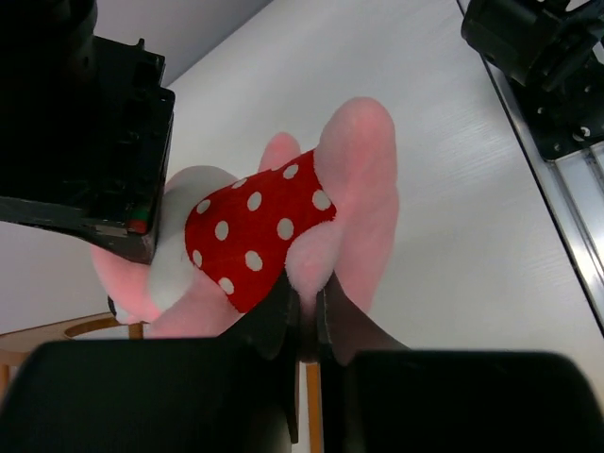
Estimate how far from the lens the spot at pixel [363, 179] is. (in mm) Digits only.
140
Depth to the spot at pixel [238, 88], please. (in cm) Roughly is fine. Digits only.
55
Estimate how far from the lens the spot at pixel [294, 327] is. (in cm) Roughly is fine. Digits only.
9
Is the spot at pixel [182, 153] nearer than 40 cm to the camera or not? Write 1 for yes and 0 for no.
0
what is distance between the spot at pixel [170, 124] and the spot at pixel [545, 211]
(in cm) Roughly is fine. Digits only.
37
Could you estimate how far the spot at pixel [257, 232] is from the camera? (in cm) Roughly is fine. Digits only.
15
